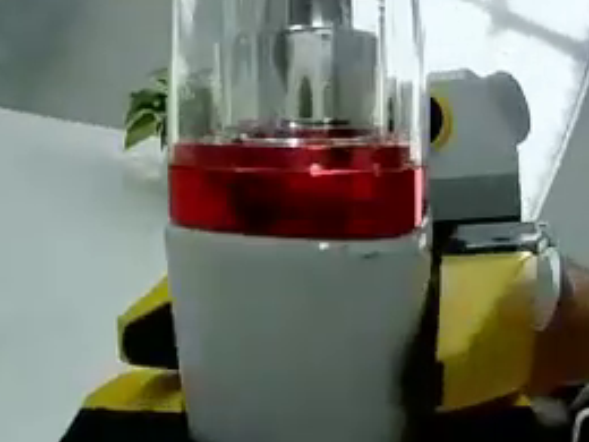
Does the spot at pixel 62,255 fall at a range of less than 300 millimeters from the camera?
no

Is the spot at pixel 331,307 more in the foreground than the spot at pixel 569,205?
yes

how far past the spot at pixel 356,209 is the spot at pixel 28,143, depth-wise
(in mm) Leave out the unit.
908

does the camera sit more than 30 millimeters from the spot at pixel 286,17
yes

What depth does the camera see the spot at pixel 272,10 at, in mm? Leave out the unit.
64

